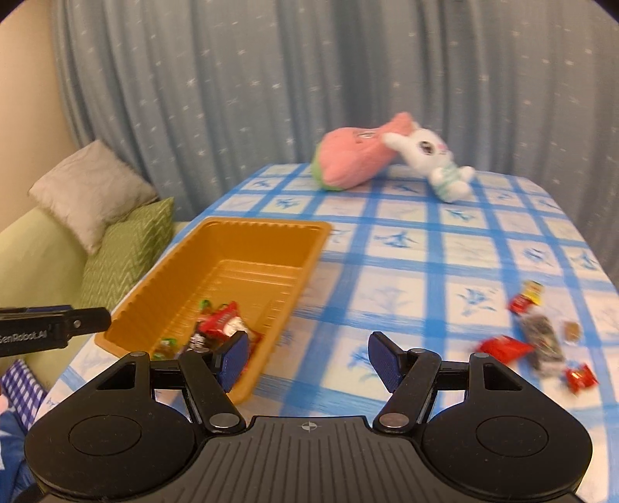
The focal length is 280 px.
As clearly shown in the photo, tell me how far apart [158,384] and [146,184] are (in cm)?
127.1

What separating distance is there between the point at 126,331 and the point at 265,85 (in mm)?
762

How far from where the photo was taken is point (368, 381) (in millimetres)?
267

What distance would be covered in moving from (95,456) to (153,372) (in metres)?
0.04

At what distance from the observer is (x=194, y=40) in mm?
665

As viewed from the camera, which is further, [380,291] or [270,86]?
[270,86]

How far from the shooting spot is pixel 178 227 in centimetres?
101.4

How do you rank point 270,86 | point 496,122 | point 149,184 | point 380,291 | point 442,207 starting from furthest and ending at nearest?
point 149,184 → point 270,86 → point 496,122 → point 442,207 → point 380,291

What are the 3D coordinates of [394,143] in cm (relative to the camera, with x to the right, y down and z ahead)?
(16.2, -23.6, 49.6)

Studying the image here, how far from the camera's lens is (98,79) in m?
0.80

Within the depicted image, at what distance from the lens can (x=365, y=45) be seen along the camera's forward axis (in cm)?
63.5

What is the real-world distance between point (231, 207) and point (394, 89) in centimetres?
49.7

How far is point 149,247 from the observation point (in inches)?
34.12

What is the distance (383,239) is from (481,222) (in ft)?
0.66

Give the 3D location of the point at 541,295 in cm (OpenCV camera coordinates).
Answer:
(32.1, 3.8, 30.3)

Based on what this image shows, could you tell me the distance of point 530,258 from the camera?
0.36 m

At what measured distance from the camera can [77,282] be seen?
92.3cm

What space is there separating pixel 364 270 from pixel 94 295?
3.086ft

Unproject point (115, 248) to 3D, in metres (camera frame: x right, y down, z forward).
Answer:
(-0.654, -0.065, 0.823)

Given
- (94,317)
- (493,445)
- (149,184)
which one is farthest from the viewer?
(149,184)

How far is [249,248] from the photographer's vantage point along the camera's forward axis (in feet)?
1.44

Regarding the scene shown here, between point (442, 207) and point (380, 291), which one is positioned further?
point (442, 207)

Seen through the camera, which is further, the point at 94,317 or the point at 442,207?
the point at 442,207
